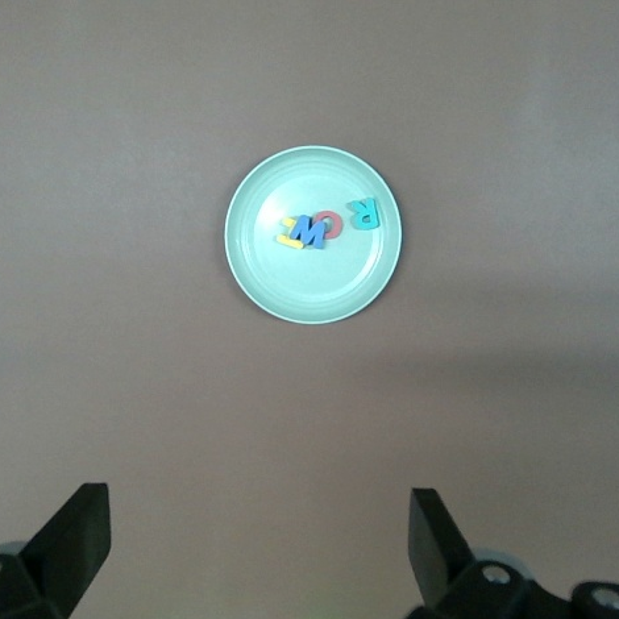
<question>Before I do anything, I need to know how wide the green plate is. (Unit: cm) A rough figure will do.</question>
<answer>About 20 cm.</answer>
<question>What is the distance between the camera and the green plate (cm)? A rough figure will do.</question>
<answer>About 60 cm from the camera.</answer>
